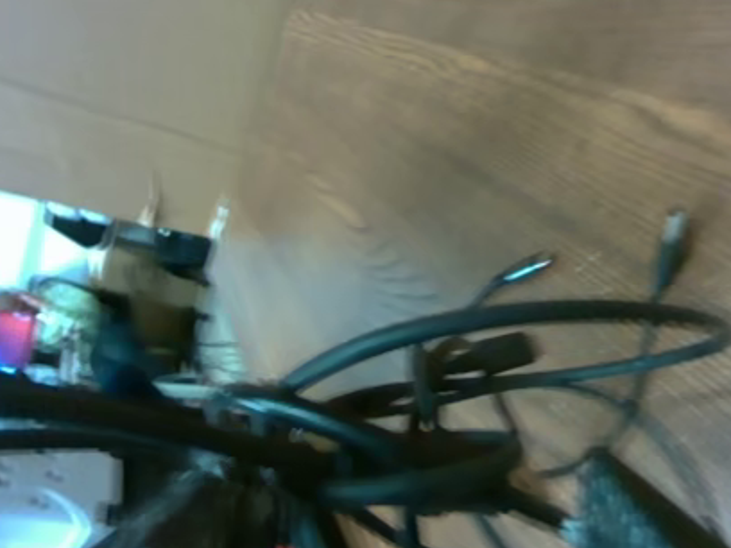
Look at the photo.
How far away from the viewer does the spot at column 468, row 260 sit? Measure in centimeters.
38.1 centimeters
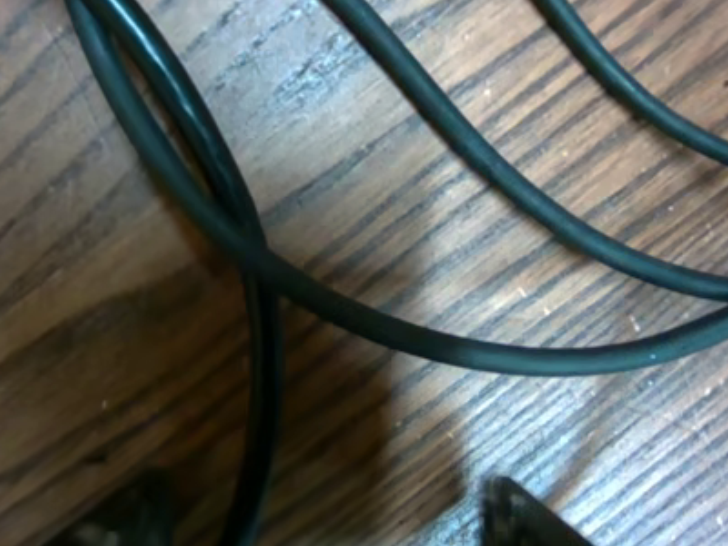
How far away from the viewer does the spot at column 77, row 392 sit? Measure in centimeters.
9.2 centimeters
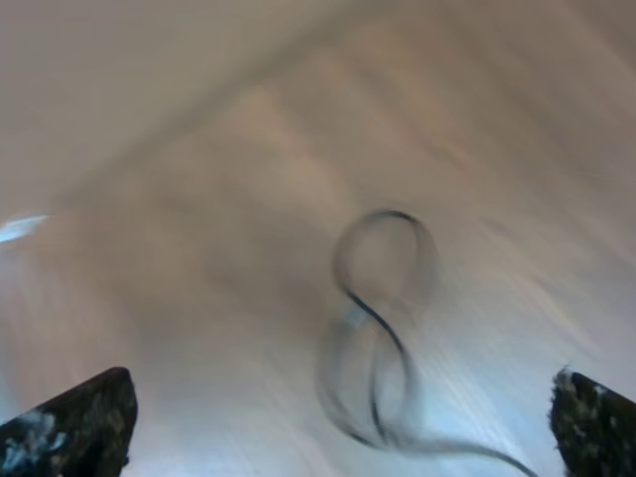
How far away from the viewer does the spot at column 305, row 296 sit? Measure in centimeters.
46.8 centimeters
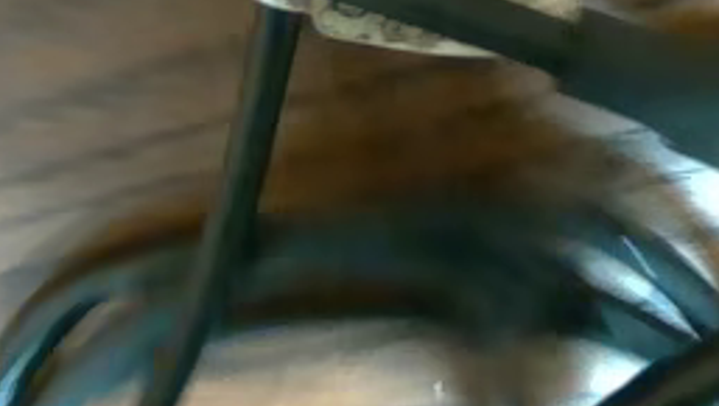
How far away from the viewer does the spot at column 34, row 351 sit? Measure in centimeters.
10.6 centimeters
